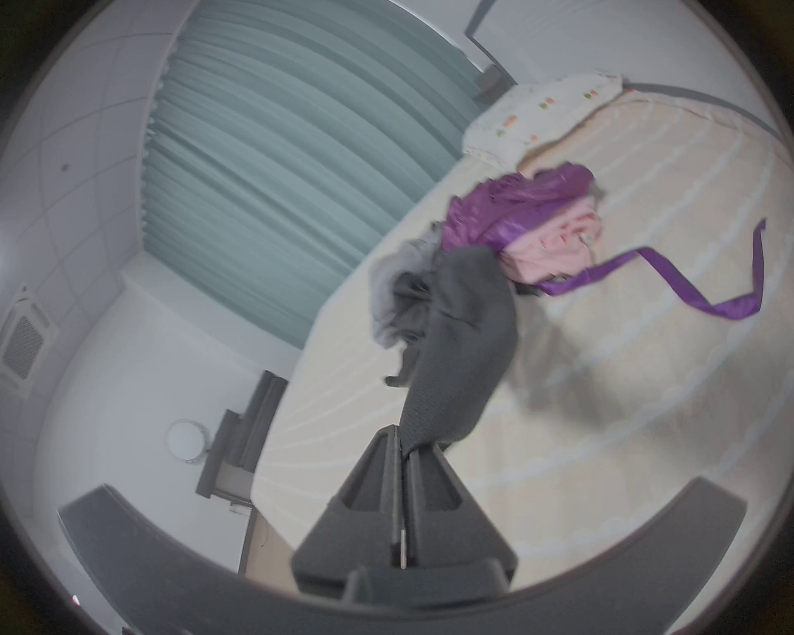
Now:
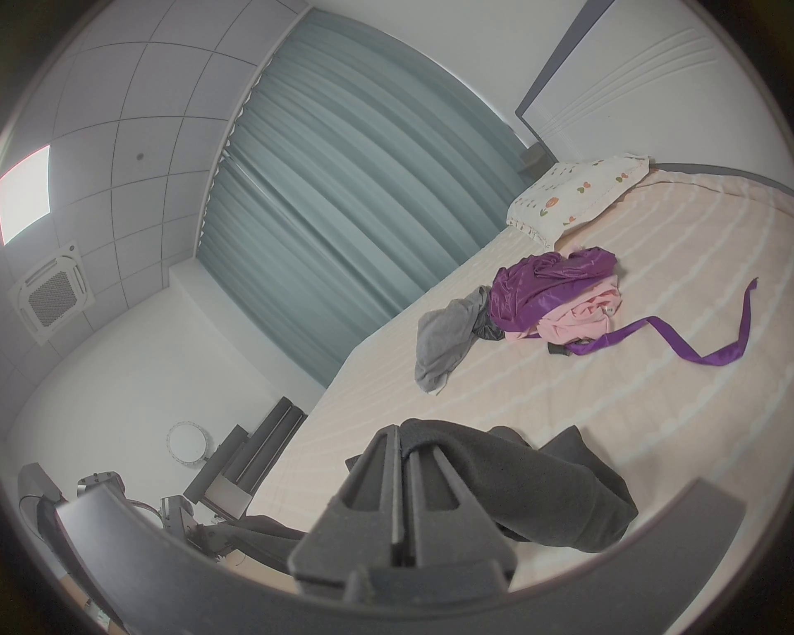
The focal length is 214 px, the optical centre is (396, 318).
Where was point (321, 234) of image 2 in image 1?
[265, 194]
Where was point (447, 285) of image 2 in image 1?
[402, 227]
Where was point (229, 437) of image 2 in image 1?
[223, 424]
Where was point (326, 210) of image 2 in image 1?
[266, 167]
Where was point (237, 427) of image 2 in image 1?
[227, 411]
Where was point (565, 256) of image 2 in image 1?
[528, 176]
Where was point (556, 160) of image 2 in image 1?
[514, 82]
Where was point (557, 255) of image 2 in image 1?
[518, 176]
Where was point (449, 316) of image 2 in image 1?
[400, 260]
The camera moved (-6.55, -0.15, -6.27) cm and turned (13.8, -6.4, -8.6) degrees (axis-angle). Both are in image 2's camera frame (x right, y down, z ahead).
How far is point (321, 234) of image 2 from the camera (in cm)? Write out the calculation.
Match in image 1: (265, 194)
Lens distortion: too large to triangulate
Depth by eye: about 172.2 cm
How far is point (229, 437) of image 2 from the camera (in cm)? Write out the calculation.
Match in image 1: (223, 424)
Lens distortion: too large to triangulate
Depth by eye: about 173.0 cm
